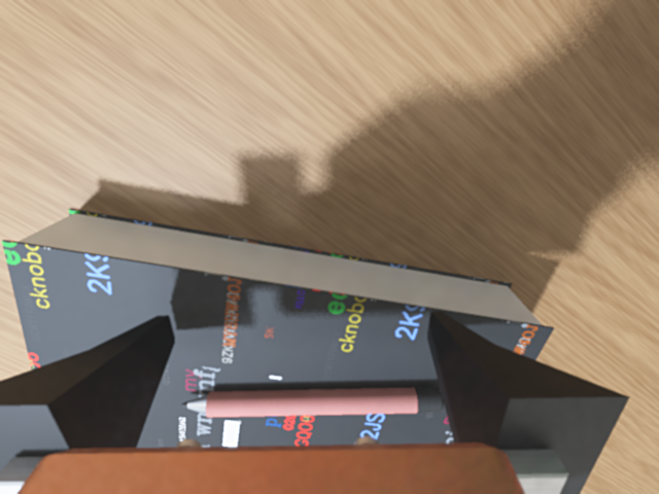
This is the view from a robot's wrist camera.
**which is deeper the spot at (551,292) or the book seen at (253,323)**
the spot at (551,292)

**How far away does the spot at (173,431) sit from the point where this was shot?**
roughly 151 mm

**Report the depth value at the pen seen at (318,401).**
roughly 133 mm

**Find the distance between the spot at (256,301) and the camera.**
roughly 122 mm

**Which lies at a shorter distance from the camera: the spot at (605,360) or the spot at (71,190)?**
the spot at (71,190)

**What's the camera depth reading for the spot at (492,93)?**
roughly 125 mm

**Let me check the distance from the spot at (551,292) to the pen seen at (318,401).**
roughly 119 mm

